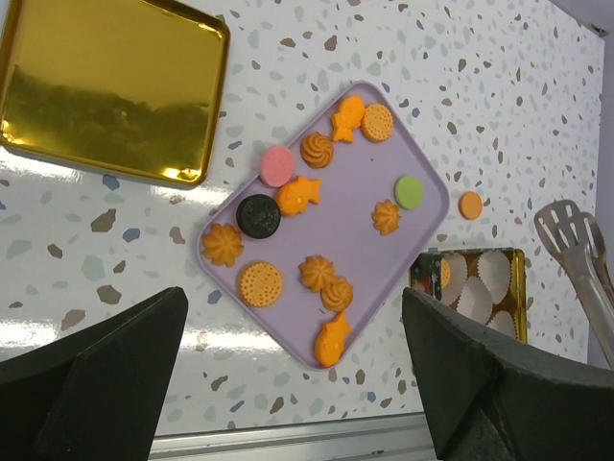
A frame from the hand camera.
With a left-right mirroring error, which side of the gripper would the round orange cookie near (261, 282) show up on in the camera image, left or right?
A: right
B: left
A

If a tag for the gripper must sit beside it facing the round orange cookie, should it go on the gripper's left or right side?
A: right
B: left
B

